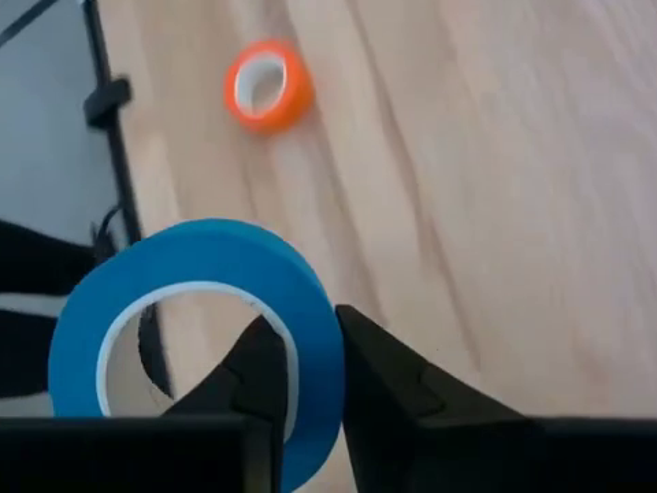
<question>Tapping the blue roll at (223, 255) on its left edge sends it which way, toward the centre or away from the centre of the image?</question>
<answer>toward the centre</answer>
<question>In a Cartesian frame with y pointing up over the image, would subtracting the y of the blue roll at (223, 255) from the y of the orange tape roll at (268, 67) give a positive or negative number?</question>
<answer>positive</answer>
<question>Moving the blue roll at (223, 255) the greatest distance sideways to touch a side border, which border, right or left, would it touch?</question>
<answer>right</answer>
